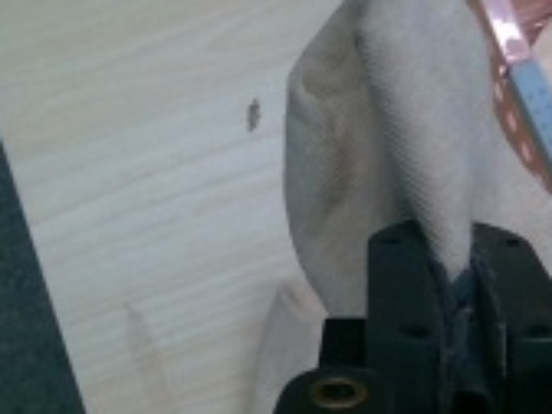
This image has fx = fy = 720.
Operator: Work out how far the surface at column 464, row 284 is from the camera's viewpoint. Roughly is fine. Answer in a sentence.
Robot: The camera is separated from the surface at column 464, row 284 by 10 centimeters.
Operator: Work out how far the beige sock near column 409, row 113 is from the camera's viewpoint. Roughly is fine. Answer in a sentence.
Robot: The camera is separated from the beige sock near column 409, row 113 by 11 centimeters.
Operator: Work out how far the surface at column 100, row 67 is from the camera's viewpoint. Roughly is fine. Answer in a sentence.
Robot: The camera is separated from the surface at column 100, row 67 by 35 centimeters.
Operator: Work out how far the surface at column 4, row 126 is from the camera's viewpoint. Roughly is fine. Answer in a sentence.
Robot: The camera is separated from the surface at column 4, row 126 by 35 centimeters.
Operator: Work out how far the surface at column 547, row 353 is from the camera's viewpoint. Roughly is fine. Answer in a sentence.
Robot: The camera is separated from the surface at column 547, row 353 by 8 centimeters.
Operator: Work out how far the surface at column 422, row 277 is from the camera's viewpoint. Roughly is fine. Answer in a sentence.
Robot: The camera is separated from the surface at column 422, row 277 by 9 centimeters.
